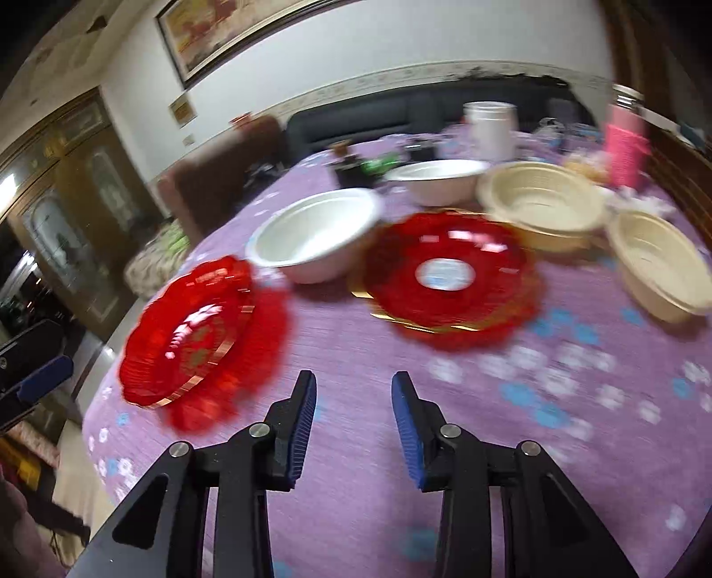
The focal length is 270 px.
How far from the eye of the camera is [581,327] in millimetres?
163

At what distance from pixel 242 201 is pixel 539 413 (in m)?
1.533

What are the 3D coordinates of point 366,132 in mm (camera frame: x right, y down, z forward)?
(81, -968, 1292)

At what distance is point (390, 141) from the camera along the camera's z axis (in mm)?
591

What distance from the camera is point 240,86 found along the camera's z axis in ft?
4.617

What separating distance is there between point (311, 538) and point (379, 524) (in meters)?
0.045

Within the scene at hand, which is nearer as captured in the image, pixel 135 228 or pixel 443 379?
pixel 443 379

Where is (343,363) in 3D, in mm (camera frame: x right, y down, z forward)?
(-6, 45, 213)

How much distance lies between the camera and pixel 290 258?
321 millimetres

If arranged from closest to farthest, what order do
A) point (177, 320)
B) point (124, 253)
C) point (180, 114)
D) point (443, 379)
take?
point (443, 379) → point (177, 320) → point (180, 114) → point (124, 253)

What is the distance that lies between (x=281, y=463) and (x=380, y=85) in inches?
72.02

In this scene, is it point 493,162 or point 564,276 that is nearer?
point 564,276

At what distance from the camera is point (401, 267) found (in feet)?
0.877

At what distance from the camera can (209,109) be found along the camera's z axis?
1.586 meters

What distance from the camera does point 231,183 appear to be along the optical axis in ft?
4.388

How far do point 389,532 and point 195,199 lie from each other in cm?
149.1

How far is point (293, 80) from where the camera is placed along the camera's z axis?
4.360ft
